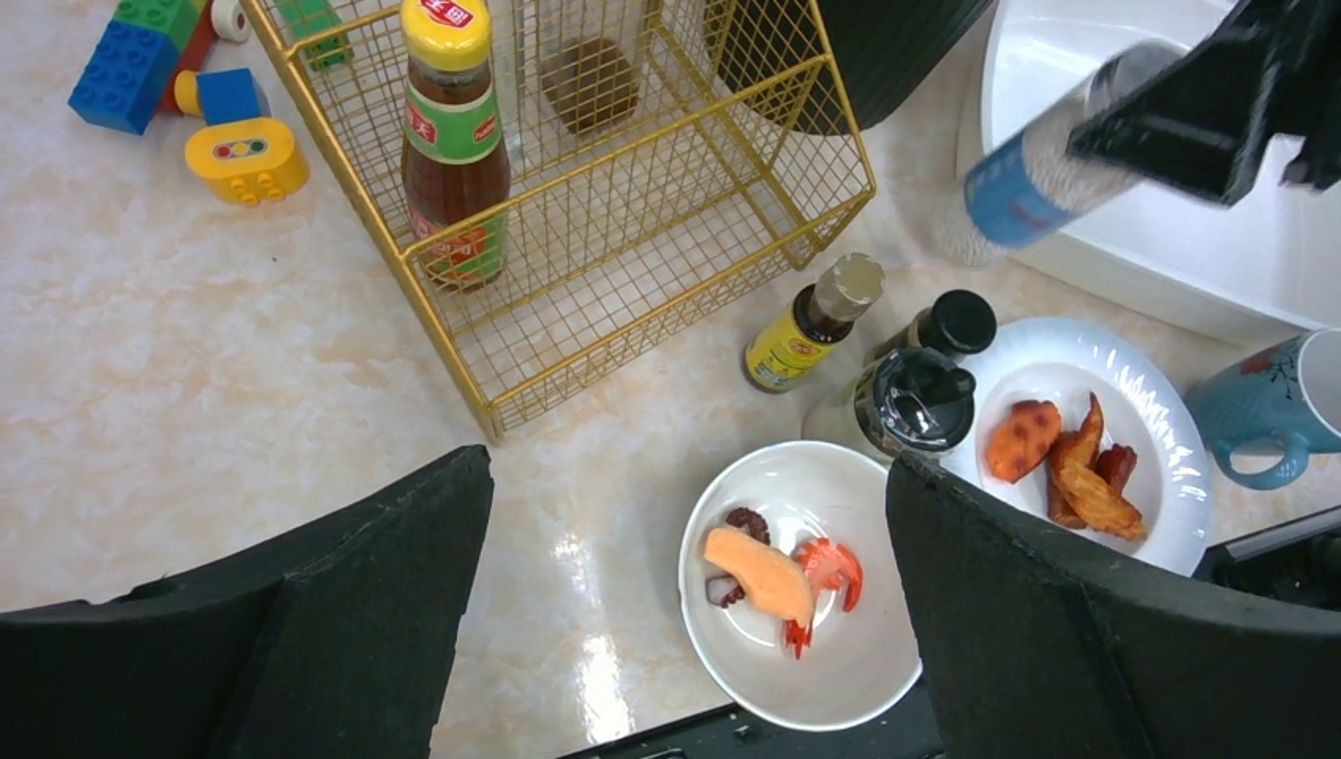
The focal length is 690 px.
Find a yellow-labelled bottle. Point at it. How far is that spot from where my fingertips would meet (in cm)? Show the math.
Where the fingertips would meet: pixel (681, 468), depth ≈ 14.9 cm
Yellow-labelled bottle: pixel (794, 343), depth ≈ 40.1 cm
Forward = object depth - fingertip depth = 40.1 - 14.9 = 25.2 cm
Right of the fingertips ≈ 6.6 cm
Down from the fingertips ≈ -4.0 cm
Distance = sqrt(forward^2 + right^2 + down^2) = sqrt(25.2^2 + 6.6^2 + (-4.0)^2) = 26.4 cm
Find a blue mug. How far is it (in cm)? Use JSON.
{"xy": [1264, 407], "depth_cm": 46.4}
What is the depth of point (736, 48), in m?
0.503
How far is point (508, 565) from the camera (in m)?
0.419
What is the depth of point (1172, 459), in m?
0.482
